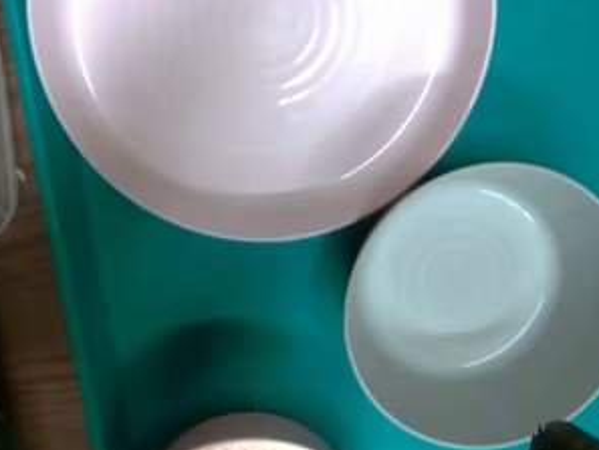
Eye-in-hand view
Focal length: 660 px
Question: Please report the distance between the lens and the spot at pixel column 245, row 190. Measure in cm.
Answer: 29.1 centimeters.

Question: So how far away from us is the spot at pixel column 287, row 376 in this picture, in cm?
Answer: I'd say 31.5 centimeters.

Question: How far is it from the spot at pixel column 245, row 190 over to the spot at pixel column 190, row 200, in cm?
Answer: About 2.5 centimeters apart.

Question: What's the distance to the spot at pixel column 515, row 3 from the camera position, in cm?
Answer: It's about 28.7 centimeters away.

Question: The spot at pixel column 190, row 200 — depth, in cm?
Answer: The spot at pixel column 190, row 200 sits about 28.4 centimeters away.

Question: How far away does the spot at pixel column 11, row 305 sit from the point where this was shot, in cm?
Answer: It's roughly 29.7 centimeters from the lens.

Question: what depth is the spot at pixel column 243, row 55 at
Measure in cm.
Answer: That's 28.0 centimeters.

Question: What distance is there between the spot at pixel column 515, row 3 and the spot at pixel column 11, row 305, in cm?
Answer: Roughly 26.4 centimeters.

